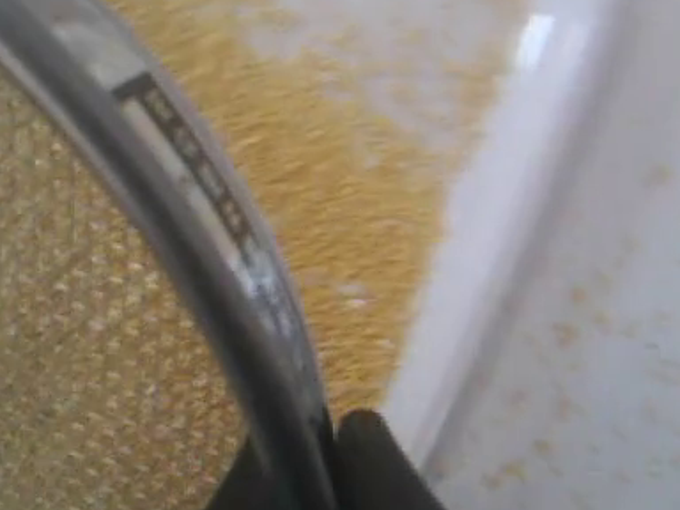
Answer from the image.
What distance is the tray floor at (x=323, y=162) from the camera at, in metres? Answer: 0.185 m
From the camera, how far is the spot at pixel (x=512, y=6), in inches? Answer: 7.3 in
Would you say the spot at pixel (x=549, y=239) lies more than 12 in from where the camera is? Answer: No
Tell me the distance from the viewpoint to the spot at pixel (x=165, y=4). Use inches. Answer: 7.1 in
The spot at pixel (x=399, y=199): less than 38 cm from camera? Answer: Yes
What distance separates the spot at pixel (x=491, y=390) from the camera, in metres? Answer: 0.208 m
